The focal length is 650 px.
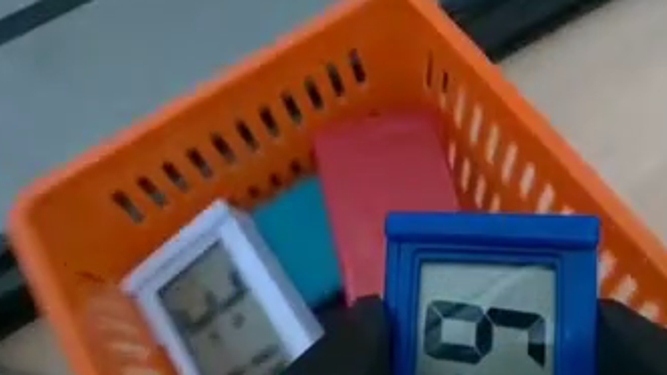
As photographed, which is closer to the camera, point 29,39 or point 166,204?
point 166,204

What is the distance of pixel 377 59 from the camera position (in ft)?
0.576

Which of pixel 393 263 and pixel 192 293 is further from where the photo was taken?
pixel 192 293

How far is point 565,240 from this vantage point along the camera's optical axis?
93mm

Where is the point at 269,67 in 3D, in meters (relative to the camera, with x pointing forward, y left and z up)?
(0.164, 0.015, 0.029)

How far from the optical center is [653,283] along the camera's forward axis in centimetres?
12.6

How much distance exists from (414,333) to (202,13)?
142.4 cm

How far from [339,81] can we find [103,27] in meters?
1.411

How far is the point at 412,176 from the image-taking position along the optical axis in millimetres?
167

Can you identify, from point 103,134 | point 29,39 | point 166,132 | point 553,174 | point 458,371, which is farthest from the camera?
point 29,39

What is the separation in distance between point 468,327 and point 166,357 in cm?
9.7

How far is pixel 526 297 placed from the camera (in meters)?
0.093

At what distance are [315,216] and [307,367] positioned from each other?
9.9 cm

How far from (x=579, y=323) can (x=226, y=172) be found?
4.34 inches

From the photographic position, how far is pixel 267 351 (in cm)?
15.7

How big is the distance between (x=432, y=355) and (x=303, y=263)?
0.262 ft

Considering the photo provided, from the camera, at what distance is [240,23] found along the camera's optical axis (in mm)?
1404

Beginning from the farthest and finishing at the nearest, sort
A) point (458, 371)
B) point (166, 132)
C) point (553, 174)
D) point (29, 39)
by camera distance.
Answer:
point (29, 39) → point (166, 132) → point (553, 174) → point (458, 371)

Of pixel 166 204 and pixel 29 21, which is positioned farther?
pixel 29 21

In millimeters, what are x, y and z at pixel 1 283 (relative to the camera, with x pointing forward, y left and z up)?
(201, 94, -28)

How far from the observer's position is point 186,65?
4.532 feet

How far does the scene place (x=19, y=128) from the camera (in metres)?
1.389

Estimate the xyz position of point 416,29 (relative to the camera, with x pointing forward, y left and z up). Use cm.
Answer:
(16.8, -2.2, 4.1)
